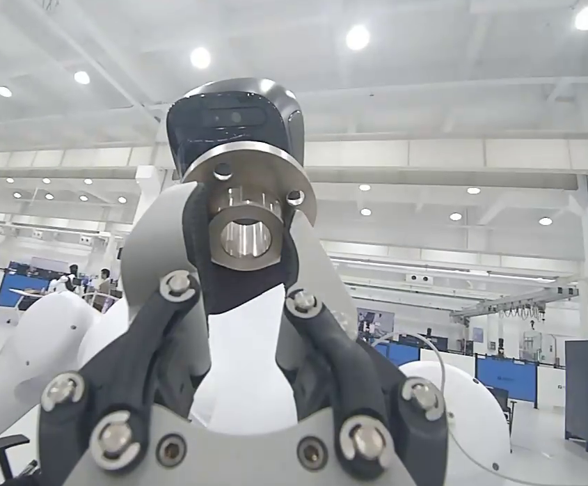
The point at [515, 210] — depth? About 7.09 meters.
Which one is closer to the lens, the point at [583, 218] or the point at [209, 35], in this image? The point at [209, 35].
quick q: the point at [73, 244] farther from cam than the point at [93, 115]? Yes.
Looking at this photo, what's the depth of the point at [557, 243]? About 7.18 meters.
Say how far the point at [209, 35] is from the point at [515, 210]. About 6.58 meters.
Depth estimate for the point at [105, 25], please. About 3.95 meters.
